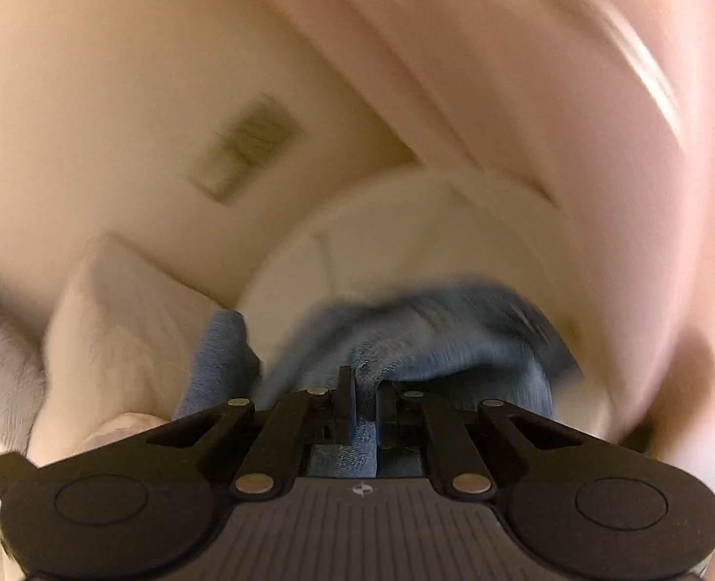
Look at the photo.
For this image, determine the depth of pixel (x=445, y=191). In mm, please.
Roughly 419 millimeters.
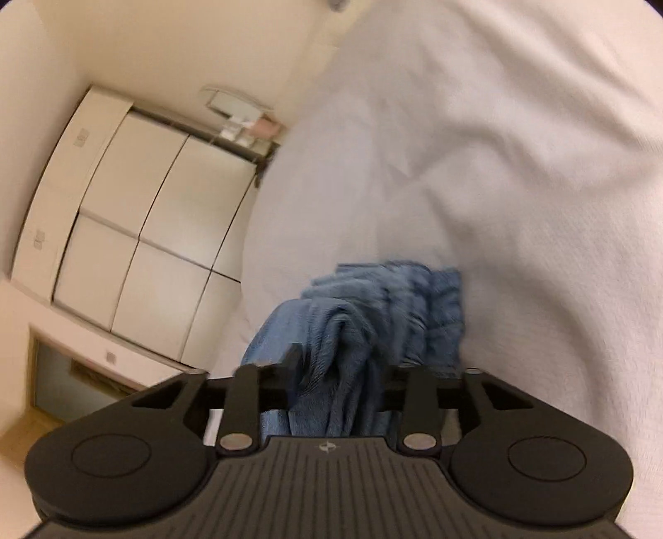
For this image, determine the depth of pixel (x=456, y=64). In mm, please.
Roughly 179 millimeters.
